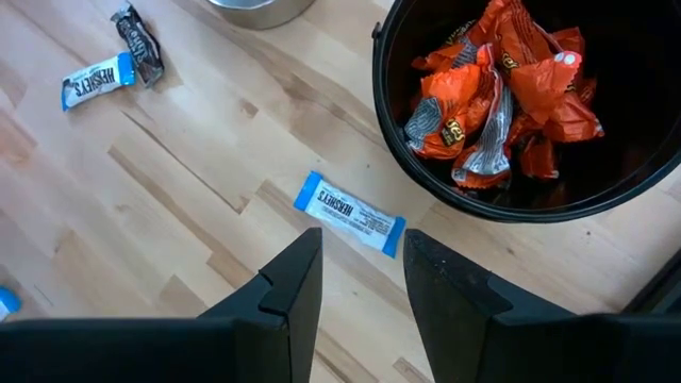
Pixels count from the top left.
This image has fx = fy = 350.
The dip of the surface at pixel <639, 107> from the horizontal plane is 81 deg.
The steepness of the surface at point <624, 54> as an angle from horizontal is 80 deg.
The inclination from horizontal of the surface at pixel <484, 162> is 31 deg.
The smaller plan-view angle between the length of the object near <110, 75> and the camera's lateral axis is 15 deg.
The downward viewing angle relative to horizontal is 78 deg.
